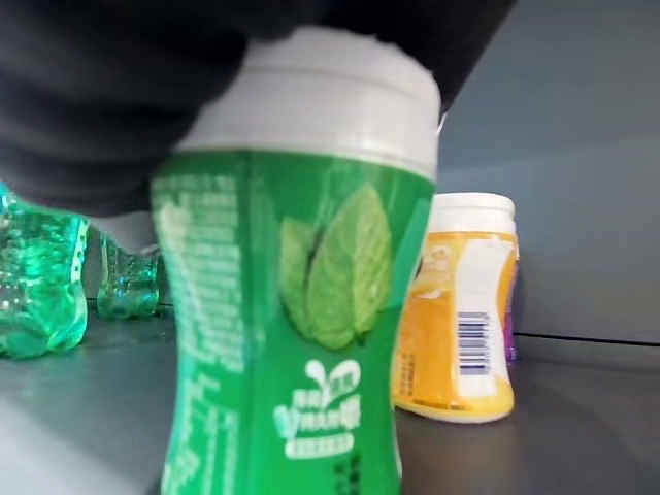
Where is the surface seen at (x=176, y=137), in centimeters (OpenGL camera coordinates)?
(-2.1, 2.0, -5.1)

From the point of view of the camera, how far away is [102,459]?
9.4cm

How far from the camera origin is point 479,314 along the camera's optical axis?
0.430 ft

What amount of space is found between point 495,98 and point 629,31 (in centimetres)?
9.2

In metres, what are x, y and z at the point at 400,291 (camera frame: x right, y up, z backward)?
(0.016, -0.005, -0.060)

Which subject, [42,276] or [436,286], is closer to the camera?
[436,286]

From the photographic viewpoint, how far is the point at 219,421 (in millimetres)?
54

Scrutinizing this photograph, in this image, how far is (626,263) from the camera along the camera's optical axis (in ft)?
0.726

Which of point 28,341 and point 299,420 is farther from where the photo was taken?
point 28,341

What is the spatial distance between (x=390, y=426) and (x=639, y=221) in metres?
0.264

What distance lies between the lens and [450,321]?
0.131m

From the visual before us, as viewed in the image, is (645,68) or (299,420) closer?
(299,420)

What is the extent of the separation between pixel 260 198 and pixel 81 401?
0.474 feet

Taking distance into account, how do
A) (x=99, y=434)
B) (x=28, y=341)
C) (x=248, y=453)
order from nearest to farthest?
(x=248, y=453)
(x=99, y=434)
(x=28, y=341)

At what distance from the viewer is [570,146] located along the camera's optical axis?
24.4 centimetres

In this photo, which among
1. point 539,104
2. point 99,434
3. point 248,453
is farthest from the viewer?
point 539,104

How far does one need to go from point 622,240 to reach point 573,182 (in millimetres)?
53

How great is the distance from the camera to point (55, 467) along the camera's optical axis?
0.090 meters

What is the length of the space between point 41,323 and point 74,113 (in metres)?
0.228

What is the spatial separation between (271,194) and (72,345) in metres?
0.261

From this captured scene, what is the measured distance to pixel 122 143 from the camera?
0.165ft

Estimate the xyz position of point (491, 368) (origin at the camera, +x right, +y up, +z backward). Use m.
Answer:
(0.072, -0.043, -0.132)

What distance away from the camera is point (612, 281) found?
226 millimetres
